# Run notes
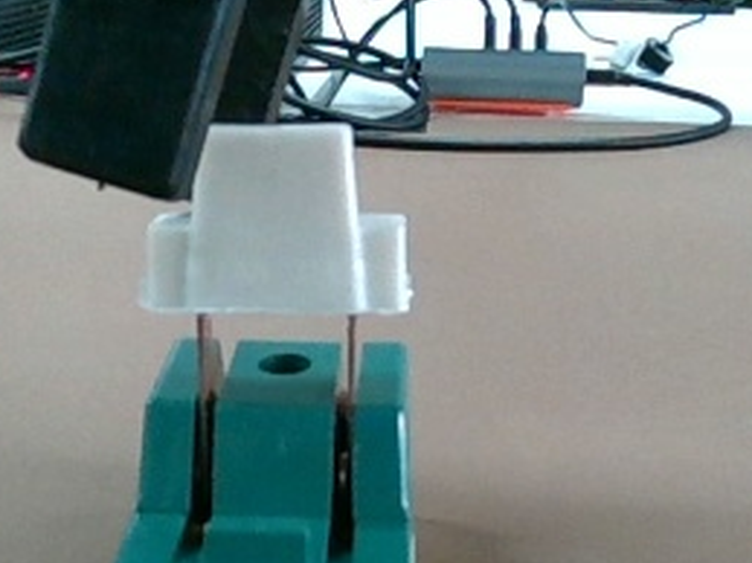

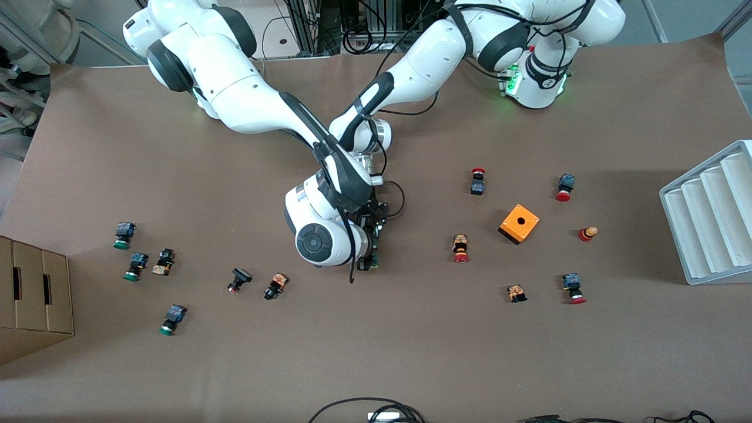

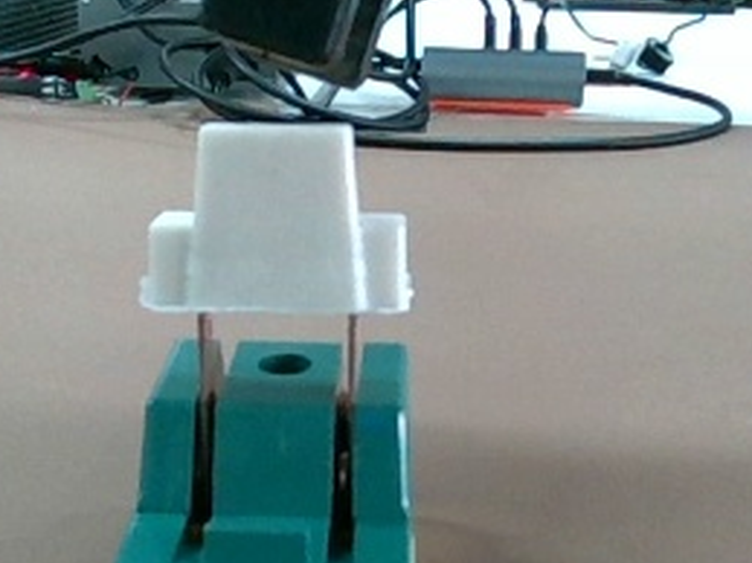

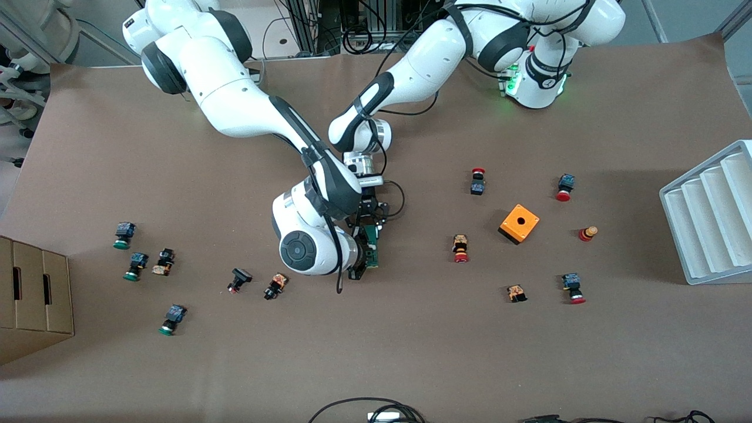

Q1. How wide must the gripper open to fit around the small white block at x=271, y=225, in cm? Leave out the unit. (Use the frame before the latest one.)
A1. 4

